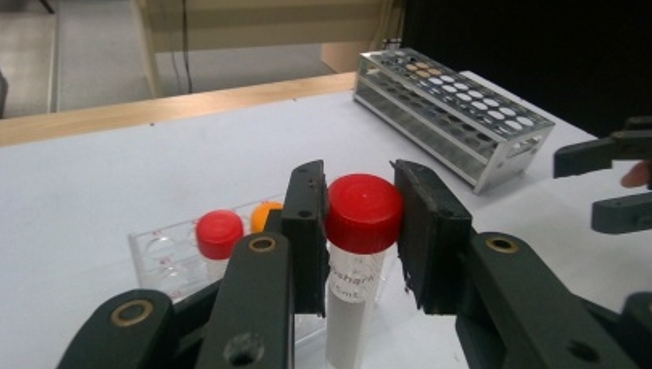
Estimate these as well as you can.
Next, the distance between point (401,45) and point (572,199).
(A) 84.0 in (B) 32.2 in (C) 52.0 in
C
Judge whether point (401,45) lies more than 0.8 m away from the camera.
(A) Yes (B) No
A
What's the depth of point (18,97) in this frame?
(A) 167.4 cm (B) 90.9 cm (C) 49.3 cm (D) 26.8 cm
A
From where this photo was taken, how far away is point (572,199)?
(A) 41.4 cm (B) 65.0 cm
A
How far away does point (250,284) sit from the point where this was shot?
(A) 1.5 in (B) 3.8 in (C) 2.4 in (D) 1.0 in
C
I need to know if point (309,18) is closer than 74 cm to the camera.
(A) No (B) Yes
A
